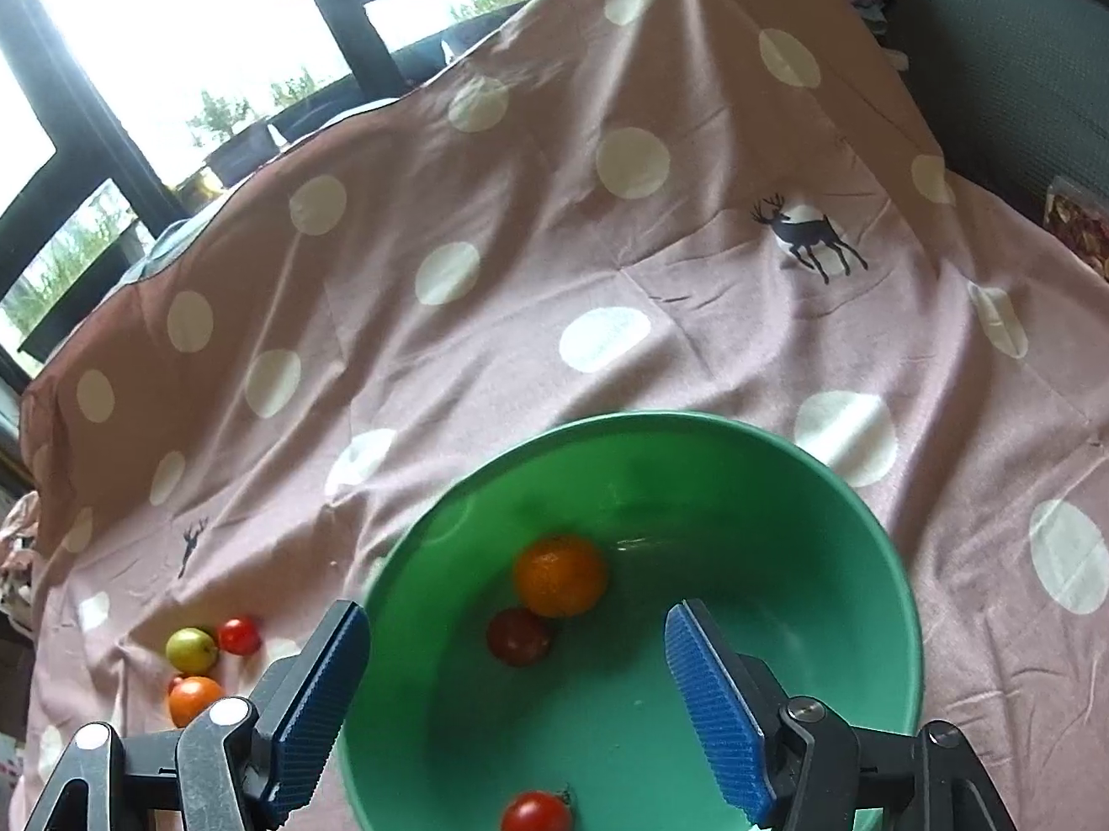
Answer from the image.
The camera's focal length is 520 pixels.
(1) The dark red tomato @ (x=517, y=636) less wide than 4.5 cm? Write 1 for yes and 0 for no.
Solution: 1
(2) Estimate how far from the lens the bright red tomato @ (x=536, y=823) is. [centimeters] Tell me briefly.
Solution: Looks like 17.0 cm.
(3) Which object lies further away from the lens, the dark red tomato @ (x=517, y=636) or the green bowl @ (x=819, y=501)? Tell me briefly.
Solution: The dark red tomato is deeper.
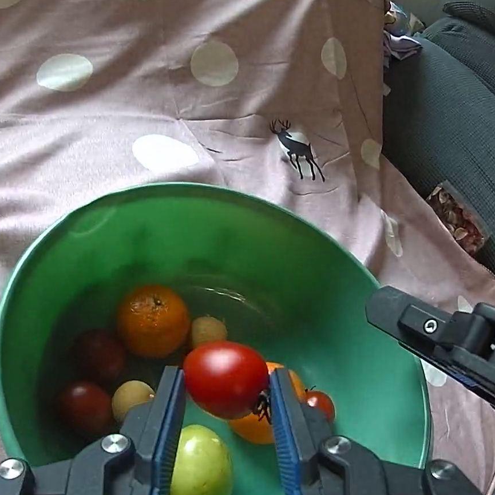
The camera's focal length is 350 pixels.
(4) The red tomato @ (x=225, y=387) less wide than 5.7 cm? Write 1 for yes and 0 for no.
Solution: 1
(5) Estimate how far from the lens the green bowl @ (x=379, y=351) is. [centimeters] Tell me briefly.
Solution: Looks like 19.3 cm.
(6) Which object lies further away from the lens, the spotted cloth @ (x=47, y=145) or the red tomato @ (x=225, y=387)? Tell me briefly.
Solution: The spotted cloth is deeper.
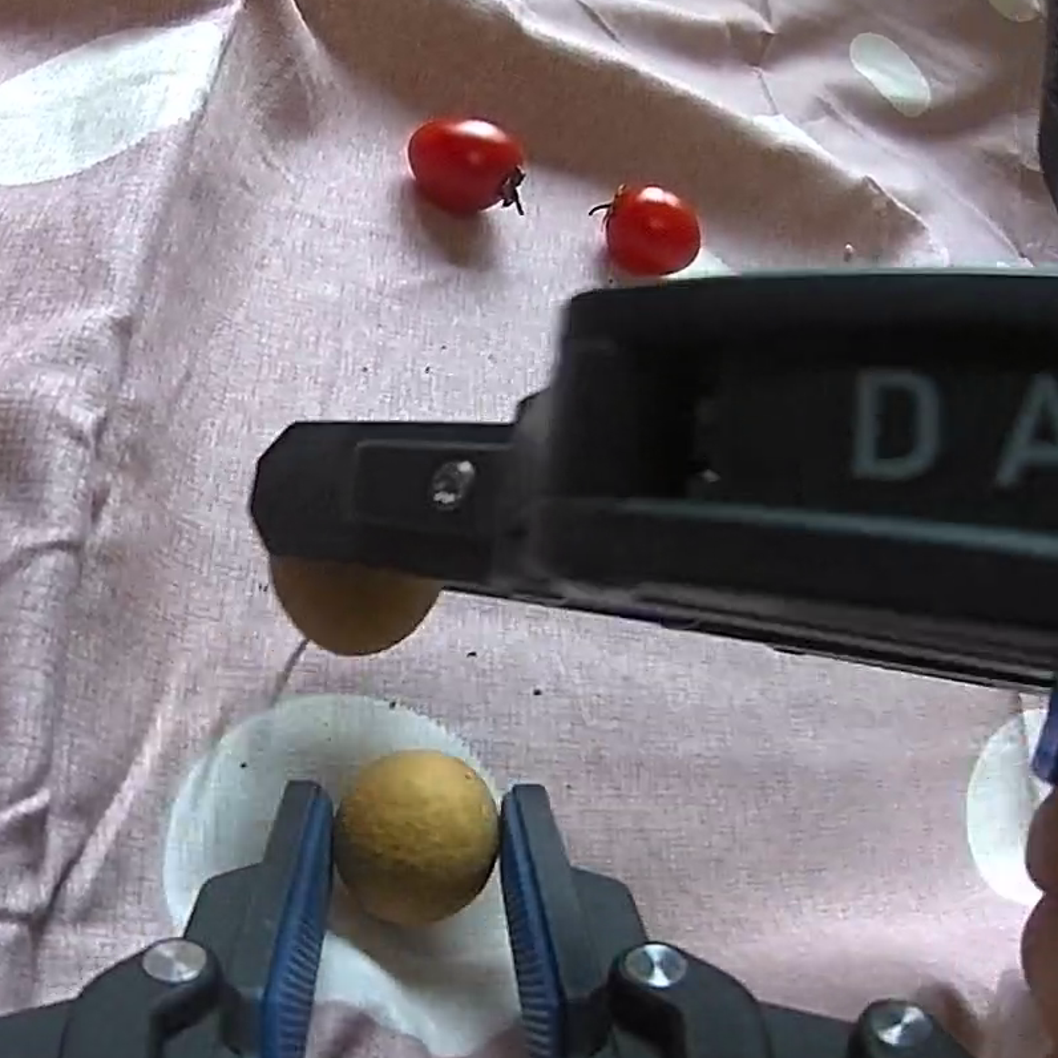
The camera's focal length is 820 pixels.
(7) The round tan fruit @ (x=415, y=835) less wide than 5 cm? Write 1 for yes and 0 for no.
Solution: 1
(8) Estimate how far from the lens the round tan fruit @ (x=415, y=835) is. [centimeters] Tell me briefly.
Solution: Looks like 10.8 cm.
